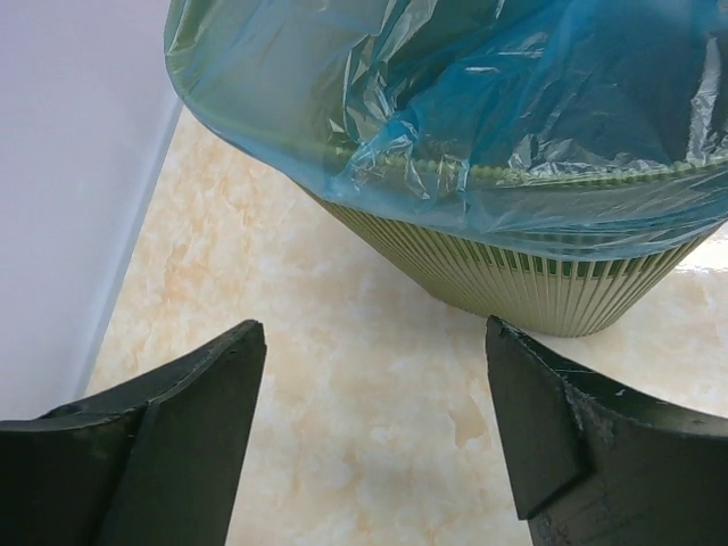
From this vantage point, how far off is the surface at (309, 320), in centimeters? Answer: It's roughly 46.0 centimeters from the lens.
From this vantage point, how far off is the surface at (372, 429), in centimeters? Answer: It's roughly 40.1 centimeters from the lens.
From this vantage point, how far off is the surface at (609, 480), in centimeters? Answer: It's roughly 6.8 centimeters from the lens.
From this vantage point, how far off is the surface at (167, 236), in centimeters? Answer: It's roughly 57.7 centimeters from the lens.
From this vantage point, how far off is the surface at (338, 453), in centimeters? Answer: It's roughly 40.5 centimeters from the lens.
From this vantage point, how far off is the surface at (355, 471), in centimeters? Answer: It's roughly 39.4 centimeters from the lens.
